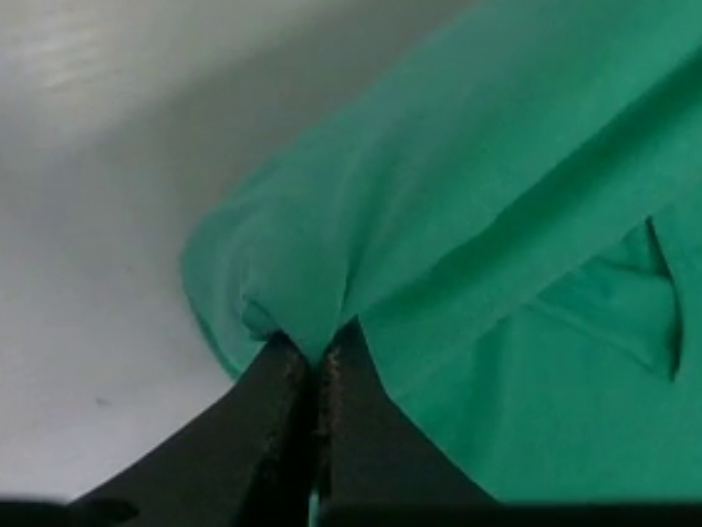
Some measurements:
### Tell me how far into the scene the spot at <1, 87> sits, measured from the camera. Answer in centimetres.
I'd estimate 28.1 centimetres.

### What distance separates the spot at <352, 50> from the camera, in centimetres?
Its depth is about 31.6 centimetres.

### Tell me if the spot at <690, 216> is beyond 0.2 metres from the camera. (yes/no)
Yes.

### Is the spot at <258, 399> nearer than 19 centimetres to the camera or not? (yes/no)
Yes.

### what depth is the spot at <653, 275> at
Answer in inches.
I'd say 14.8 inches.

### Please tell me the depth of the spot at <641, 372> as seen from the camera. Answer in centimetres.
38.3 centimetres.

